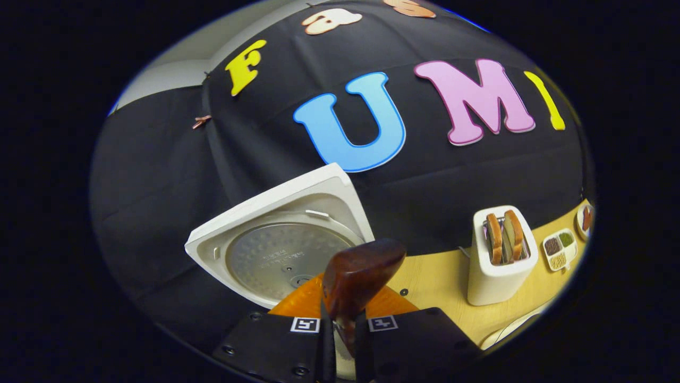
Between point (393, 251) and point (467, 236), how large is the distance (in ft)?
1.900

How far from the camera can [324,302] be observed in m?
0.085

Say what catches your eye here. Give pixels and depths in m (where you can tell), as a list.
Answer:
- lid (281, 250): 0.181 m
- white toaster (499, 266)
- spoon (358, 272): 0.064 m

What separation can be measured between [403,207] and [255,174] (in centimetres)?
54.7

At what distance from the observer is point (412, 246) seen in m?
0.532

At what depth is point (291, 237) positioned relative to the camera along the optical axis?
17.7cm

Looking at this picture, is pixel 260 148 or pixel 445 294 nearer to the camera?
pixel 445 294

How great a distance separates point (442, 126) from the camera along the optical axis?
37.7 cm

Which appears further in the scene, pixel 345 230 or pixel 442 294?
pixel 442 294

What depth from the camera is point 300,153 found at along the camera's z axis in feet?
1.753

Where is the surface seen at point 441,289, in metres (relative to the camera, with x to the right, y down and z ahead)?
(0.260, 0.276, 0.318)

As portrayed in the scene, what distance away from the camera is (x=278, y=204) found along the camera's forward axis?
0.146 meters

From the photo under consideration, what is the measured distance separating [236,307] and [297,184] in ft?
3.324

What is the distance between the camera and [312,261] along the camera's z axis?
0.196 metres

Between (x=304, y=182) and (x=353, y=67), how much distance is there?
475 mm

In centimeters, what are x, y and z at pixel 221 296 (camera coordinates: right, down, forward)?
(-63.7, 60.8, 57.0)

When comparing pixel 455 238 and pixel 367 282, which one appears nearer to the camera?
pixel 367 282

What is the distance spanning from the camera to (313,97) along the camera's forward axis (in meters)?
0.438
